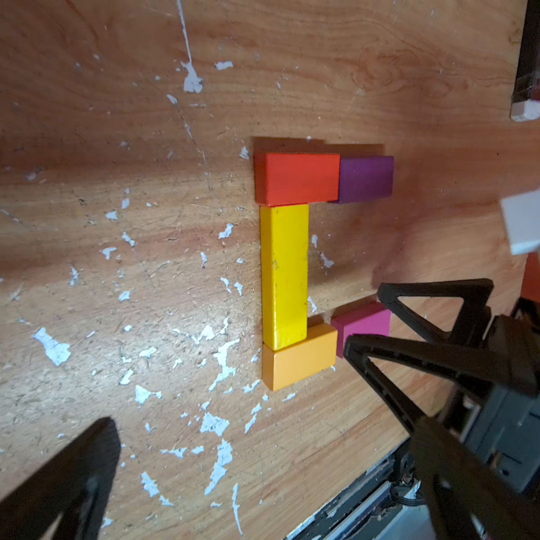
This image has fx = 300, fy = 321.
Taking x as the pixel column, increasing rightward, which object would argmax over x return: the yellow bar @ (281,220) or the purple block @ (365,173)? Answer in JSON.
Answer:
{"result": "the purple block"}
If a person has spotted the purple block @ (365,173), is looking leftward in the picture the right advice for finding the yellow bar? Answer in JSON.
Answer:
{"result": "yes"}
